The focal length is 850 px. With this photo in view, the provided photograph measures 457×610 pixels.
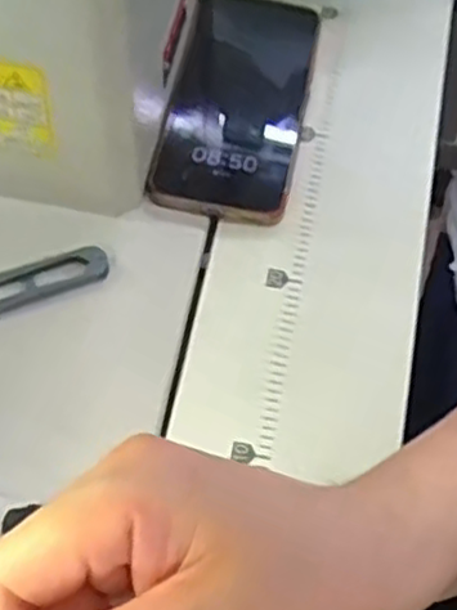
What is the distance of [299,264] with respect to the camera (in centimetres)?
45.5

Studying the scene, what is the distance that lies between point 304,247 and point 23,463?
18.3 centimetres

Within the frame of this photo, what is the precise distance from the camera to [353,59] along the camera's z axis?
512 mm

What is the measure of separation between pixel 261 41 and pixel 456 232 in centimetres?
21.9

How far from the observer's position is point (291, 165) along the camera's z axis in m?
0.487

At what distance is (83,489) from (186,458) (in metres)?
0.026

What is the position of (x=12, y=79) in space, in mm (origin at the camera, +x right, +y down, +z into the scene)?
(-94, -97, 383)

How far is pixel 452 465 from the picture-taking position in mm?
250

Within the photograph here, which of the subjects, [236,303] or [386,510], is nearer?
[386,510]

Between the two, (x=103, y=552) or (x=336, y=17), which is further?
(x=336, y=17)

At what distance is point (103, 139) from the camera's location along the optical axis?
1.346ft

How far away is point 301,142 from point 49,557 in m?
0.344

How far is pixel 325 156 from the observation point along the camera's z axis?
1.617 feet

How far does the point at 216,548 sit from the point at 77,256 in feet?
0.873

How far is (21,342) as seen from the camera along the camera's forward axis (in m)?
0.423

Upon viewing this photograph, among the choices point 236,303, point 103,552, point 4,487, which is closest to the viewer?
point 103,552

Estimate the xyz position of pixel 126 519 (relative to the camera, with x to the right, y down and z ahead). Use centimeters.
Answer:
(-2.4, 5.1, 20.0)

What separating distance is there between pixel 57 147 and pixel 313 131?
0.156m

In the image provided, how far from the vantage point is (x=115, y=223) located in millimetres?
465

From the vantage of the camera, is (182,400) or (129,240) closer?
(182,400)

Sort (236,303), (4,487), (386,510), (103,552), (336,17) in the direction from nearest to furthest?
(103,552)
(386,510)
(4,487)
(236,303)
(336,17)

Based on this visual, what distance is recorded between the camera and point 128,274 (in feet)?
1.484

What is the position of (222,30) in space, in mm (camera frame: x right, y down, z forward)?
(-4, -199, 638)
